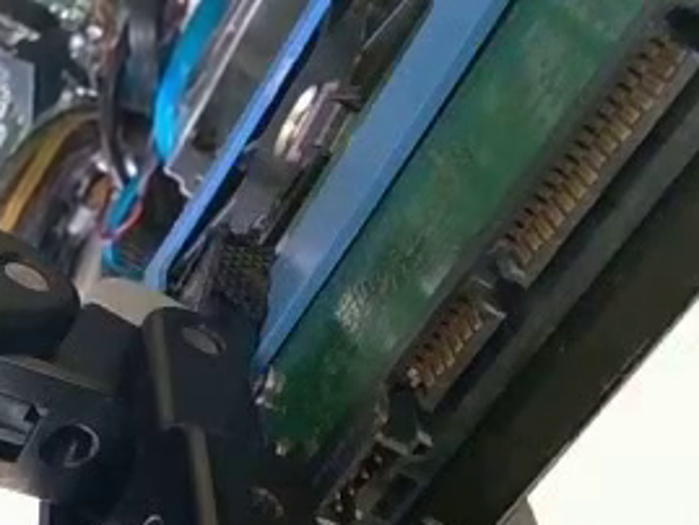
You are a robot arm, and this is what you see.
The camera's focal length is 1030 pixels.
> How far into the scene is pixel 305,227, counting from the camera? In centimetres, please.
About 13.6 cm from the camera.
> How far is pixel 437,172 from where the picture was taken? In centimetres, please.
I'd estimate 11.5 cm.
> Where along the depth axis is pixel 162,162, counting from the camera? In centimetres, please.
Its depth is about 31.8 cm.
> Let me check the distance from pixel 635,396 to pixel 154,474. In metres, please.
Roughly 0.438 m in a straight line.
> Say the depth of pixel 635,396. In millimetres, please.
About 500 mm.
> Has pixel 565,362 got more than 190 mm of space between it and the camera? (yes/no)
no
